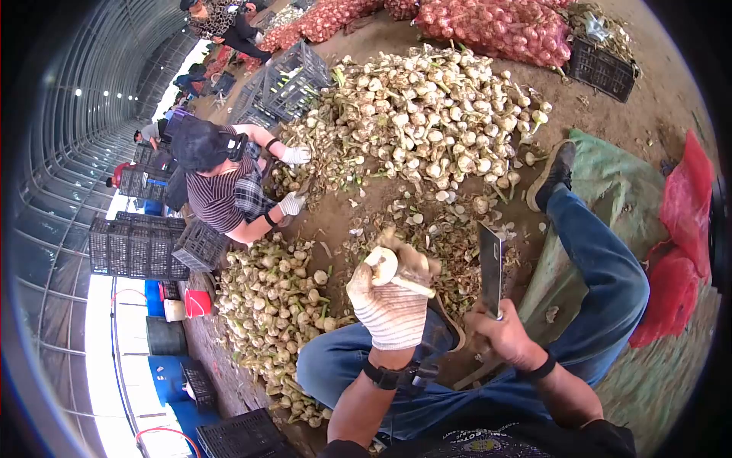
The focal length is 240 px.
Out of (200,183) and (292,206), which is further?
(292,206)

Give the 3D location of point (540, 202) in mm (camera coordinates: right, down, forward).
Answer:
(501, -97, 554)

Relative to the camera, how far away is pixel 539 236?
0.594 metres

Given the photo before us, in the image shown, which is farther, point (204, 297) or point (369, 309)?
point (204, 297)

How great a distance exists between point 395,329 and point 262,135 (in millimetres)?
1025

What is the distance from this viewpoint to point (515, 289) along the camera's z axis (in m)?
0.606

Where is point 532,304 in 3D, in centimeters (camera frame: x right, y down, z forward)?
(48.2, 20.8, 55.8)

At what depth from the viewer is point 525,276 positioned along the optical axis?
594 millimetres

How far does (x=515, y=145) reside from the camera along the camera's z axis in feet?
2.114

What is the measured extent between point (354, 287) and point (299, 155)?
916mm

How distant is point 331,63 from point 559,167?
57.15 inches

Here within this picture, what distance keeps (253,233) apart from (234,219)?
10.4 centimetres

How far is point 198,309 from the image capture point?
1232 mm

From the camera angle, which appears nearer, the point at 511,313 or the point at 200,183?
the point at 511,313

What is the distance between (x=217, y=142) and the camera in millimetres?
612

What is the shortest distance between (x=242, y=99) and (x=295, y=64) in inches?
19.23

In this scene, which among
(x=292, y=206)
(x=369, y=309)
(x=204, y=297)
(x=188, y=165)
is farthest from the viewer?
(x=204, y=297)

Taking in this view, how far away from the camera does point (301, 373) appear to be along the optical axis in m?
0.351

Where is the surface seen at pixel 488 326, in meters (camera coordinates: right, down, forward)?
(0.153, 0.118, 0.262)

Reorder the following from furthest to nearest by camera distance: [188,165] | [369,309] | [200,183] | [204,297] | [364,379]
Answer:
1. [204,297]
2. [200,183]
3. [188,165]
4. [364,379]
5. [369,309]

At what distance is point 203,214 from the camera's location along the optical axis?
749 millimetres

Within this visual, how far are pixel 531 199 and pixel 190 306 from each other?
1944mm

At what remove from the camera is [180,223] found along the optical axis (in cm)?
189.6
